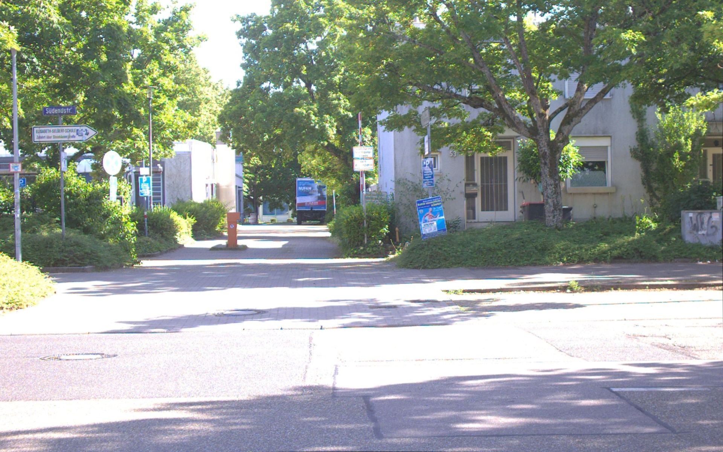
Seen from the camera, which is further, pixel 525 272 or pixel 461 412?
pixel 525 272

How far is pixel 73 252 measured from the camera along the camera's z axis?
26.6 m

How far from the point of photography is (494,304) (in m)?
19.5

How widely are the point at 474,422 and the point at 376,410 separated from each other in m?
0.91

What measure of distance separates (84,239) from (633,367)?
17.4m

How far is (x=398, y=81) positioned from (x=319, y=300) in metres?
11.3

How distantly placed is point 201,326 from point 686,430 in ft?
31.7

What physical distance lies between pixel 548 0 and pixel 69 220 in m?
12.1

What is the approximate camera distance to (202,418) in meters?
9.09

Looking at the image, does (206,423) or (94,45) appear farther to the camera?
(94,45)

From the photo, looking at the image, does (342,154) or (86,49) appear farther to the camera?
(342,154)

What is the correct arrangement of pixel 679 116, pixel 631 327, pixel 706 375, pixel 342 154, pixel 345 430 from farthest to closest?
1. pixel 342 154
2. pixel 679 116
3. pixel 631 327
4. pixel 706 375
5. pixel 345 430

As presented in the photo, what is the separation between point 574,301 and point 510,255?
270 inches

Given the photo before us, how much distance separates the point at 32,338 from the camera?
15832mm

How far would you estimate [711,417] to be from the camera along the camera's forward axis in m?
8.92

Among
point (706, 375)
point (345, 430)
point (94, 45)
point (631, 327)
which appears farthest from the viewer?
point (94, 45)

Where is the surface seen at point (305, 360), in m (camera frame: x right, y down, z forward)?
(-0.52, 1.34, 12.55)

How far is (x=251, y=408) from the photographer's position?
9.49 m

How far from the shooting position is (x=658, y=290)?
70.3ft

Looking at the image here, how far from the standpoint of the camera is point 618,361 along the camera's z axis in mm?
12207

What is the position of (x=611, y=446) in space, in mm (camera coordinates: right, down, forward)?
(1540, 1364, 7874)

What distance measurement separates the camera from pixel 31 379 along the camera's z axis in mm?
11496

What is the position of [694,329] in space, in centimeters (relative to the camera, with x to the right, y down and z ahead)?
(404, 129, 1555)
